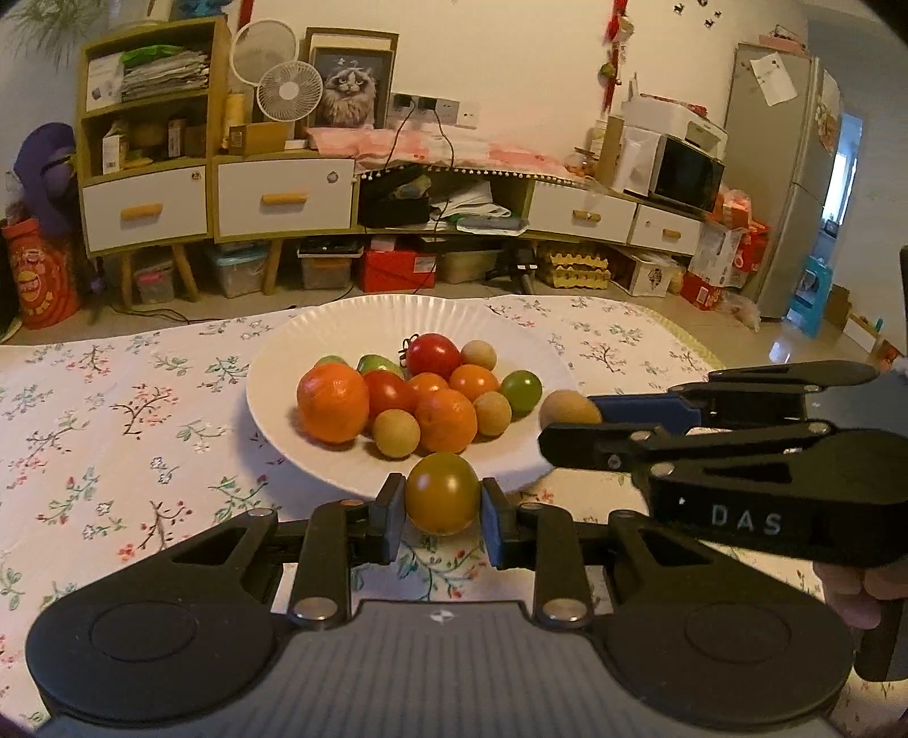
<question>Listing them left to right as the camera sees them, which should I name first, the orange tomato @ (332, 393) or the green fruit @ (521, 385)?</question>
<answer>the orange tomato</answer>
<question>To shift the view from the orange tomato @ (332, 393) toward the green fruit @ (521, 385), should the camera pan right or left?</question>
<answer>right</answer>
